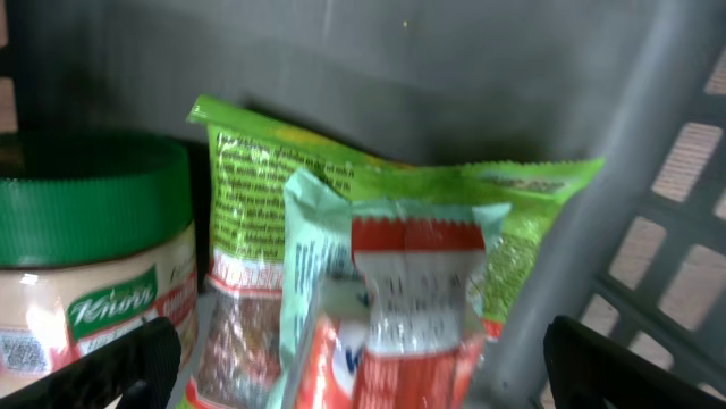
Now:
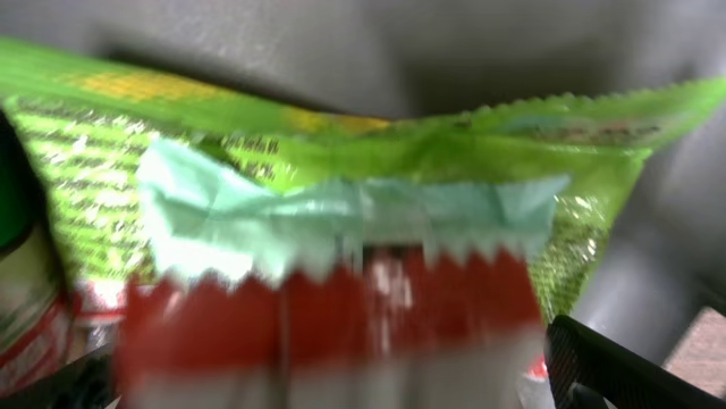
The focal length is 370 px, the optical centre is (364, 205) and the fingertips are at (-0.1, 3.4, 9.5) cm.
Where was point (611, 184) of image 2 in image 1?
[540, 215]
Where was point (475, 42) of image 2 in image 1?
[466, 125]
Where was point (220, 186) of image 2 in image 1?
[322, 196]
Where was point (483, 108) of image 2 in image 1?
[467, 164]
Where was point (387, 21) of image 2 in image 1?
[417, 105]
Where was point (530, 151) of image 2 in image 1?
[493, 190]
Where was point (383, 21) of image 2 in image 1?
[415, 105]
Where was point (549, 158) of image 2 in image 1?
[504, 196]
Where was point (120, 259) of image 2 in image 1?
[242, 239]
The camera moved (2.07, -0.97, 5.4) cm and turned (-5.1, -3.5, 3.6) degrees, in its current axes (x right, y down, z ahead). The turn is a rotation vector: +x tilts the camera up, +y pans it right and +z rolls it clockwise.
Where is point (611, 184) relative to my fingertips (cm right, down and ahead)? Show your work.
In image 1: (540, 215)
Lens distortion: small
Corrected for the turn = (540, 215) rotated by (5.1, 3.5, -3.6) degrees = (568, 170)
Disparity in x = 568 - 611 = -43 px
Pixels from centre = 568 - 364 = 204 px
Depth = (focal length · move right - pixels from centre · move ahead) / disparity = (370 · 2.07 - 204 · 5.4) / (-43) = (765.9 - 1101.6) / (-43) = -335.7 / (-43) = 7.8 cm
Right of the camera = (x - centre x) · depth / focal length = (611 - 364) · 7.8 / 370 = 5.2 cm
Down from the camera = (y - centre y) · depth / focal length = (184 - 205) · 7.8 / 370 = -0.4 cm
Offset = (right, down, depth) - fingertips = (5.2, -0.4, 7.8) - (-0.1, 3.4, 9.5) = (5.3, -3.8, -1.7) cm
Is that point where the fingertips would close? no
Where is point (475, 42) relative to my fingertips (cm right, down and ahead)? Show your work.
In image 1: (466, 125)
Lens distortion: small
Corrected for the turn = (466, 125) rotated by (5.1, 3.5, -3.6) degrees = (487, 81)
Disparity in y = 81 - 42 = 39 px
Pixels from centre = 81 - 205 = -124 px
Depth = (focal length · move down - pixels from centre · move ahead) / disparity = (370 · (-0.97) - (-124) · 5.4) / 39 = (-358.9 - (-669.6)) / 39 = 310.7 / 39 = 8.0 cm
Right of the camera = (x - centre x) · depth / focal length = (475 - 364) · 8.0 / 370 = 2.4 cm
Down from the camera = (y - centre y) · depth / focal length = (42 - 205) · 8.0 / 370 = -3.5 cm
Offset = (right, down, depth) - fingertips = (2.4, -3.5, 8.0) - (-0.1, 3.4, 9.5) = (2.5, -6.9, -1.5) cm
Is that point where the fingertips would close? no
